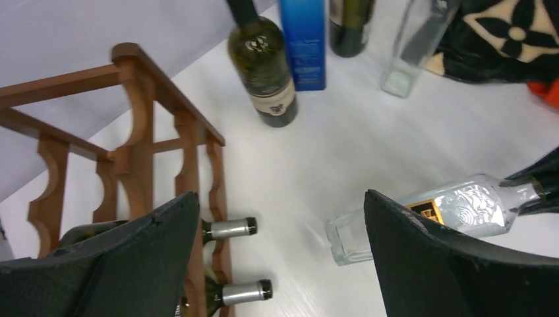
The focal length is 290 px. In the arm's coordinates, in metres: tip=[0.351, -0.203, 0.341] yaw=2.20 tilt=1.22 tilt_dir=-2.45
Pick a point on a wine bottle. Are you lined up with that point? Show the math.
Wine bottle: at (476, 204)
Going straight down, the gripper lands at: (316, 237)
Offset right in the image: about 0.180 m
Offset up in the image: about 0.021 m
Image right, in the arm's axes = (cos(yaw), sin(yaw)) = (cos(2.20), sin(2.20)) = (-0.589, 0.808)
Image up, in the arm's axes = (-sin(yaw), cos(yaw)) = (-0.808, -0.589)
Move = offset right * image right + offset up * image up = 0.180 * (-0.589, 0.808) + 0.021 * (-0.808, -0.589) = (-0.123, 0.133) m
New position = tip + move = (0.351, -0.203) + (-0.123, 0.133) = (0.228, -0.070) m
Length of the move = sqrt((-0.123)^2 + 0.133^2) = 0.181 m
Lined up (within 0.02 m)? 0.181 >= 0.02, so no
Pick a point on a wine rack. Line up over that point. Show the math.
Wine rack: at (124, 163)
Going straight down, the gripper lands at: (316, 237)
Offset right in the image: about -0.150 m
Offset up in the image: about 0.047 m
Image right, in the arm's axes = (cos(yaw), sin(yaw)) = (cos(2.20), sin(2.20)) = (-0.589, 0.808)
Image up, in the arm's axes = (-sin(yaw), cos(yaw)) = (-0.808, -0.589)
Move = offset right * image right + offset up * image up = -0.150 * (-0.589, 0.808) + 0.047 * (-0.808, -0.589) = (0.050, -0.149) m
New position = tip + move = (0.351, -0.203) + (0.050, -0.149) = (0.401, -0.352) m
Length of the move = sqrt(0.050^2 + (-0.149)^2) = 0.157 m
Already lined up (within 0.02 m)? 0.157 >= 0.02, so no
